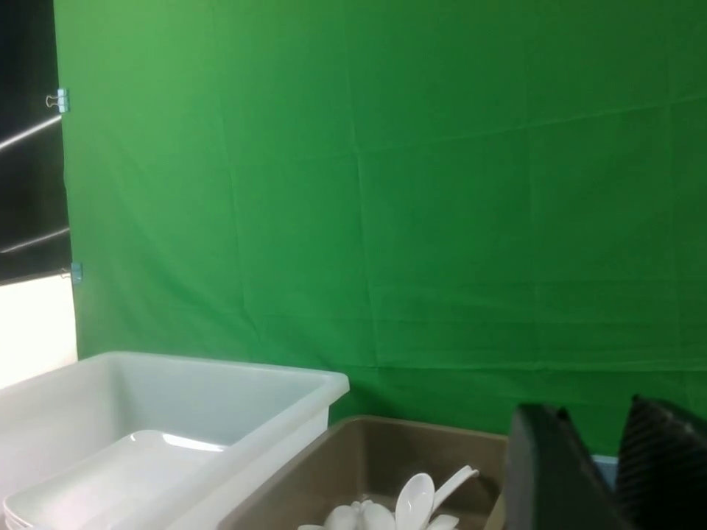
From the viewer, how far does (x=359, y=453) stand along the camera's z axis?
0.767m

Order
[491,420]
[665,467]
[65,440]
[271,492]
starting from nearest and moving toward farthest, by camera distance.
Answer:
[665,467] < [271,492] < [491,420] < [65,440]

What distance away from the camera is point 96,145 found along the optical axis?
96.0cm

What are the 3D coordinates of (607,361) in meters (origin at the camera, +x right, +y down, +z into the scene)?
(0.252, 0.095, 0.665)

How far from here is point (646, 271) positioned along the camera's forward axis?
0.637 meters

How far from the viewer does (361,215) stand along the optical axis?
2.535 feet

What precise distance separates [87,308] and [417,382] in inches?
21.30

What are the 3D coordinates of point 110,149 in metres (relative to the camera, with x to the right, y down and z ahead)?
(-0.343, -0.163, 0.948)

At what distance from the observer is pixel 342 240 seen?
2.590ft

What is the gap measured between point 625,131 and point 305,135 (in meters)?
0.351

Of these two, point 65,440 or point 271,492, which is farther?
point 65,440

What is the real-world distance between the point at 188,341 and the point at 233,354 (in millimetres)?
78

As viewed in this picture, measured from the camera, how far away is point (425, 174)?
72.8 cm

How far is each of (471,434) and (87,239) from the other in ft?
2.071

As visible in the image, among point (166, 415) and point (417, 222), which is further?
point (166, 415)

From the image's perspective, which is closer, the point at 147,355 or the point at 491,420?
the point at 491,420

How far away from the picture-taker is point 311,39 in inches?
30.39

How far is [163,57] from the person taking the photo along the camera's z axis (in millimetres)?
881

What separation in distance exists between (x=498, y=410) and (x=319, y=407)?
0.195 m

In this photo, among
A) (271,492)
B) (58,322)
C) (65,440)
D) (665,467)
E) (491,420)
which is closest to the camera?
(665,467)

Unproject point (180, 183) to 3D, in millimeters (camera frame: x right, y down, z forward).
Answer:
(-231, -109, 896)

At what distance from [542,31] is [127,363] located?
26.64 inches

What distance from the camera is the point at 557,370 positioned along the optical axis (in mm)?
691
